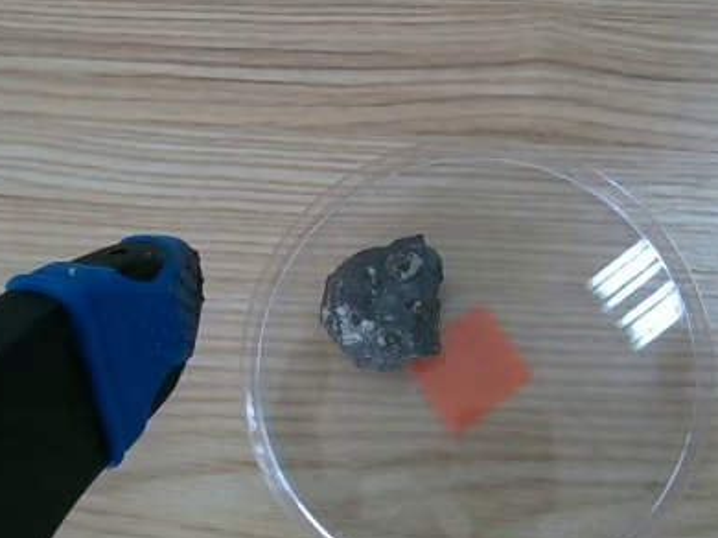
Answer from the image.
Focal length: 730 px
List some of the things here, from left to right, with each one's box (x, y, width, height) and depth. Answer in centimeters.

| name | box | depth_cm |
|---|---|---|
| dark gray rock | [320, 236, 124, 134] | 15.5 |
| orange paper square | [411, 306, 121, 129] | 15.6 |

